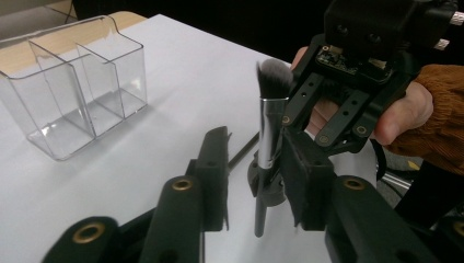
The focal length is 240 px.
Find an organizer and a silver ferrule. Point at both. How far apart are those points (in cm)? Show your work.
Organizer: at (72, 84), depth ~ 21.1 cm
Silver ferrule: at (273, 106), depth ~ 7.7 cm
Gap across the image ~ 16.0 cm
Depth gap = 21.1 - 7.7 = 13.4 cm
Straight-line distance = sqrt(gap across the image**2 + depth gap**2) = sqrt(16.0**2 + 13.4**2) = 20.9 cm
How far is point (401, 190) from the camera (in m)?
1.181
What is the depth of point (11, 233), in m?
0.190
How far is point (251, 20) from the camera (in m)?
0.809
